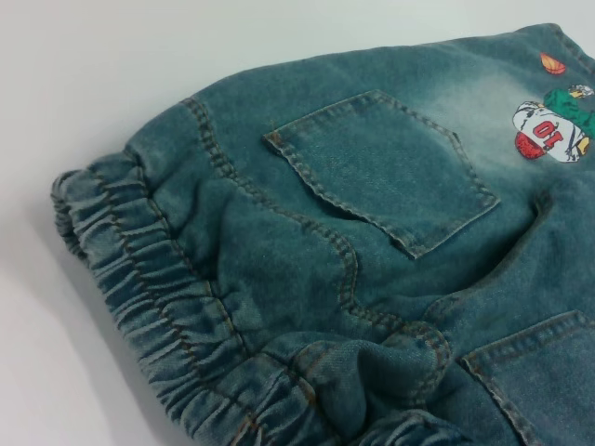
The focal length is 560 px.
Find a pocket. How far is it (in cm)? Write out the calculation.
Location: (380, 172)
Opposite edges: (309, 114), (471, 222)
Span in the image = √((471 - 309)² + (222 - 114)²) = 195 px
Actual span ≈ 11.7 cm
Depth = focal length × actual span / span in the image = 560 × 11.7 / 195 = 33.6 cm
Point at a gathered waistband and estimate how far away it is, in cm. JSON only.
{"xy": [139, 269], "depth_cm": 24.7}
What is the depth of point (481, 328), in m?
0.29
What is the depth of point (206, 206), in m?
0.28
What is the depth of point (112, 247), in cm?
24.3
